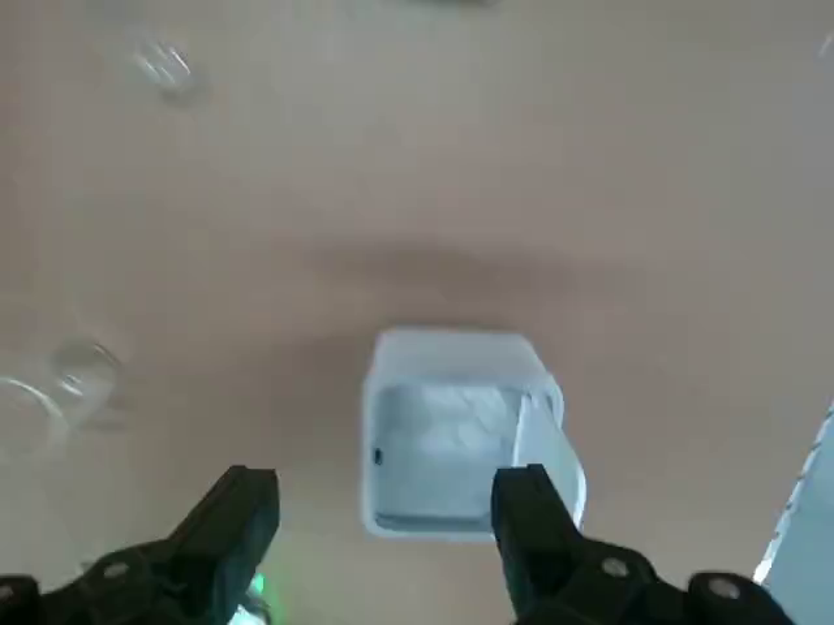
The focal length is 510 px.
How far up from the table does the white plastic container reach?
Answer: 204 mm
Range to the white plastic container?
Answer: 495 mm
